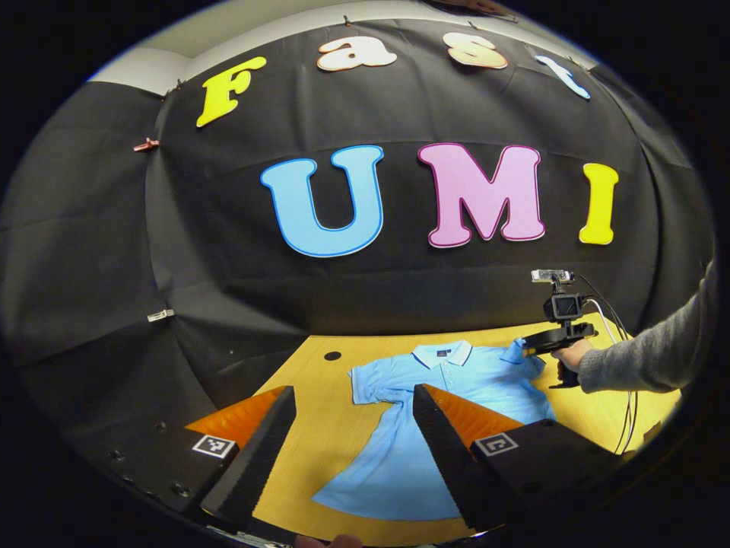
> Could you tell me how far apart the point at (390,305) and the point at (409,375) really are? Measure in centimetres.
roughly 23.5 cm
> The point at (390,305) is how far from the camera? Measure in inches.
roughly 27.4 in
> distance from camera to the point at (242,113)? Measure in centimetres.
roughly 53.1 cm
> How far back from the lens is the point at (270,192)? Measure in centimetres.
roughly 61.4 cm
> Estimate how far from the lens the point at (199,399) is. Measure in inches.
roughly 24.0 in
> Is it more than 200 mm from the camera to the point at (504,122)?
yes
